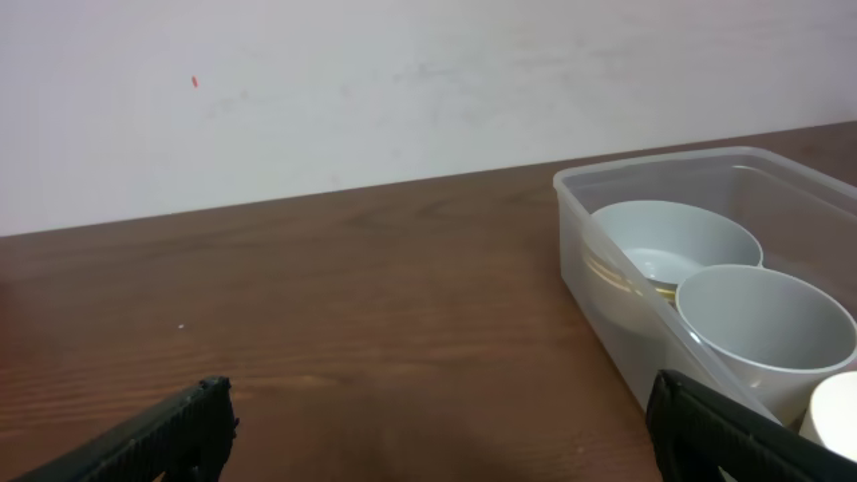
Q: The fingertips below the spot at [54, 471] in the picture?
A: No.
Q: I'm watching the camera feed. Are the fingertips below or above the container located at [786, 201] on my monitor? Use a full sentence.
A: The fingertips appear below the container located at [786, 201] in the picture.
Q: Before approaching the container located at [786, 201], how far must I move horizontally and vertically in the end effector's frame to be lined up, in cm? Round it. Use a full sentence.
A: The alignment correction needed for the container located at [786, 201] in the end effector's frame is 27 cm right and 4 cm down.
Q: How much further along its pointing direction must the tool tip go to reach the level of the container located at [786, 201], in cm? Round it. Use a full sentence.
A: The container located at [786, 201] lies ahead of the gripper tips, along the gripper axis, by 23 cm.
